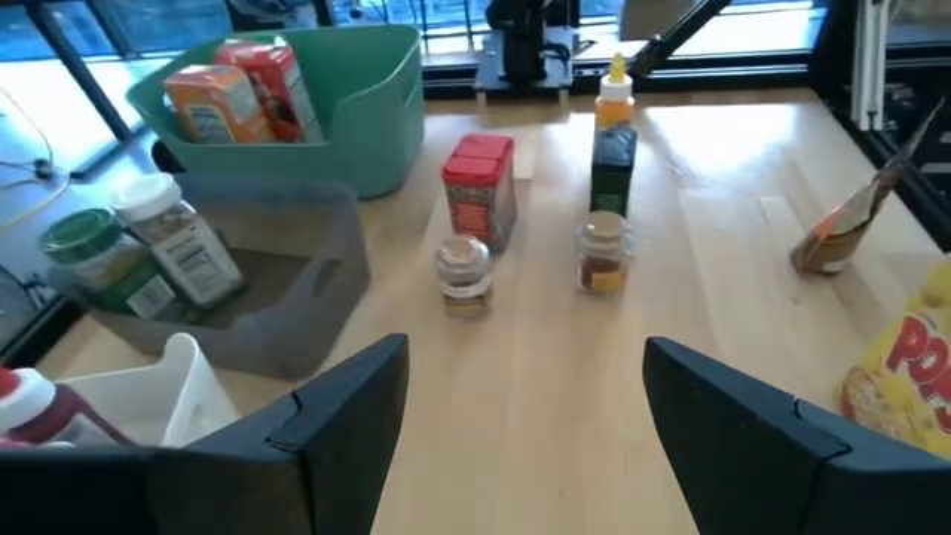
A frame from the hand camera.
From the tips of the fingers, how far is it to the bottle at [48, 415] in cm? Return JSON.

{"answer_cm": 27.5}

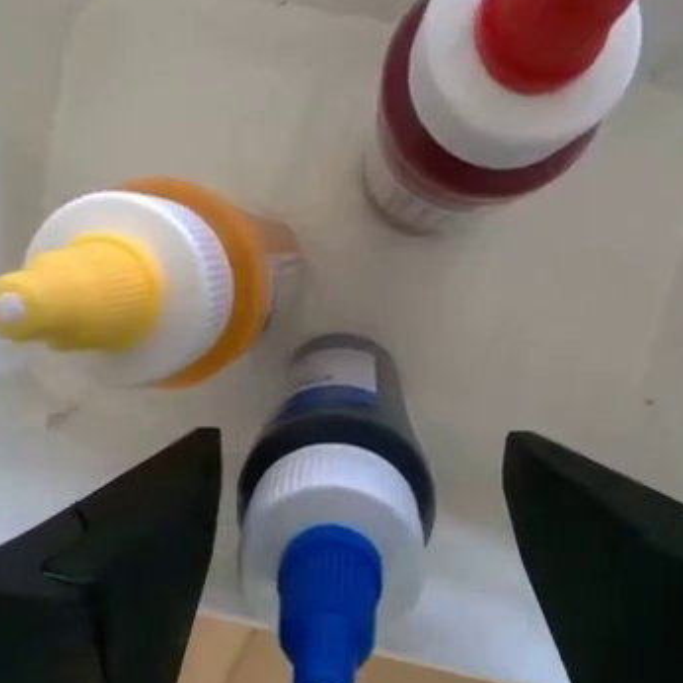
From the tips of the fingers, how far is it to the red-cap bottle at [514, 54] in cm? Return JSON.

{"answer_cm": 6.6}

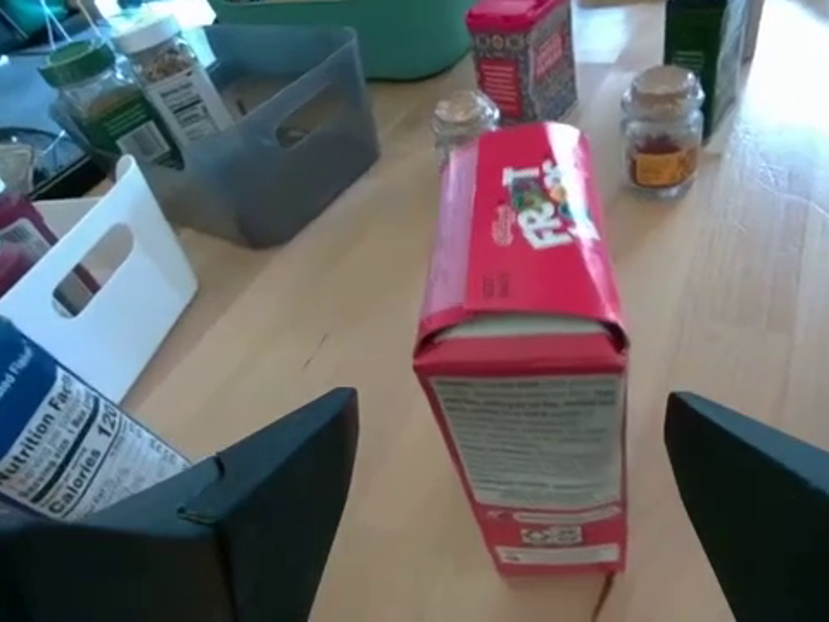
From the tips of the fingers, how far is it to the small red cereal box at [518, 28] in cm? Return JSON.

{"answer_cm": 28.2}

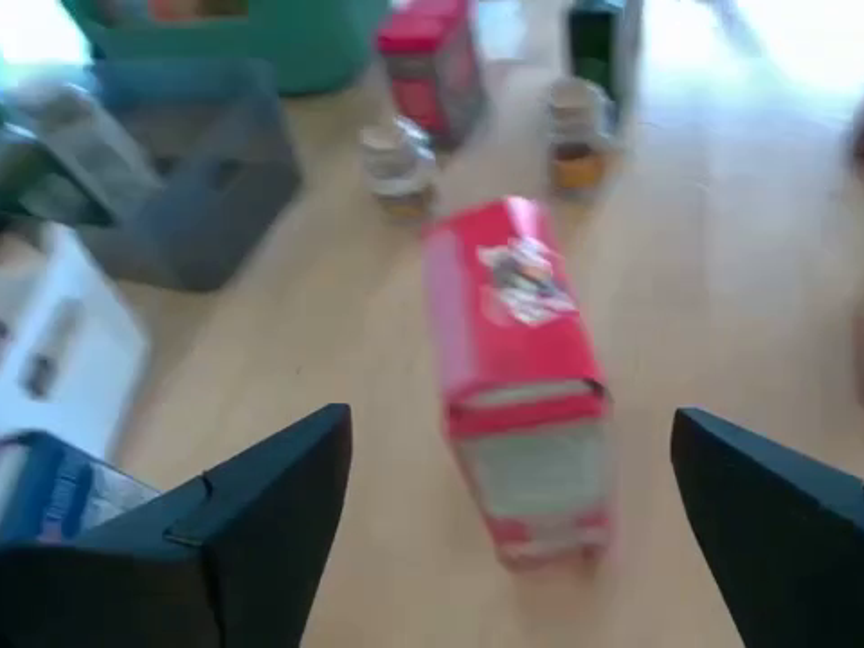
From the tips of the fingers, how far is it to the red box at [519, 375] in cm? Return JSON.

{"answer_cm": 2.9}

